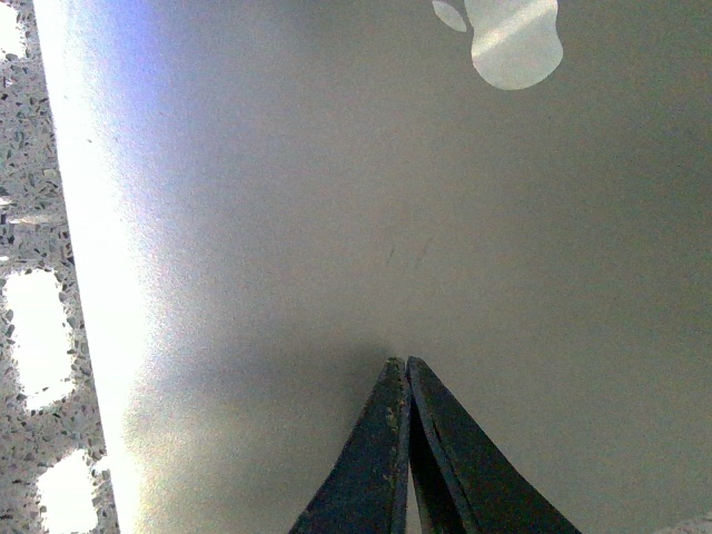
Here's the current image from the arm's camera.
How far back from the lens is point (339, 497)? 6.1 centimetres
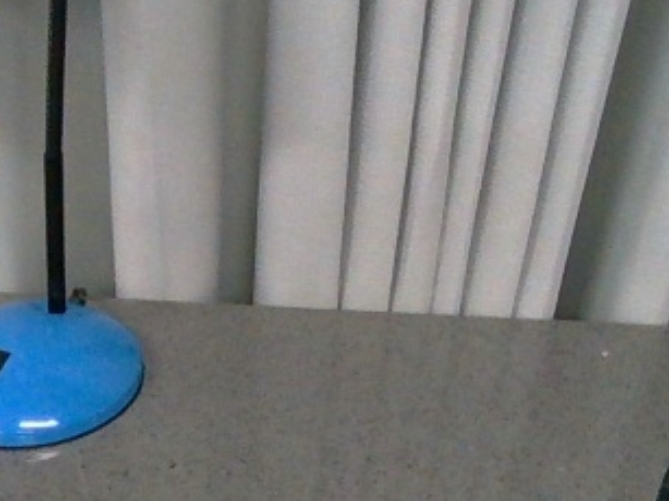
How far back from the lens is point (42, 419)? 46.8 centimetres
